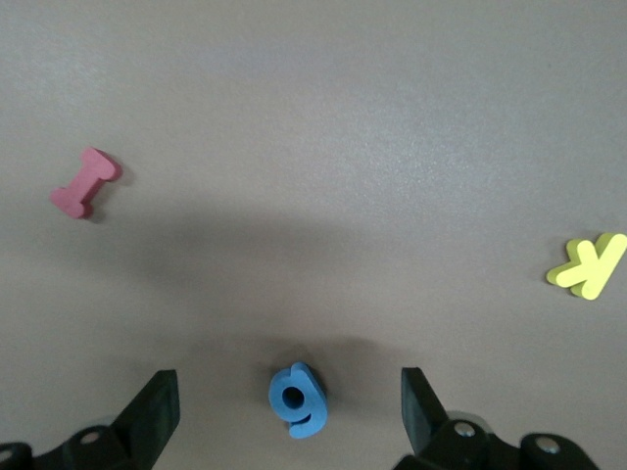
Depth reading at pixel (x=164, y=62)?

~170 millimetres

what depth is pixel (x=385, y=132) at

~173 millimetres

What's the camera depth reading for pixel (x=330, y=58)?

~170 millimetres

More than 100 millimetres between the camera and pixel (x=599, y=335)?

Yes

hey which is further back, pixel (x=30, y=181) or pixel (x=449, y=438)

Pixel (x=30, y=181)

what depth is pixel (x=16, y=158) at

~176 millimetres

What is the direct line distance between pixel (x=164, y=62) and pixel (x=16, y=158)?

~83 millimetres

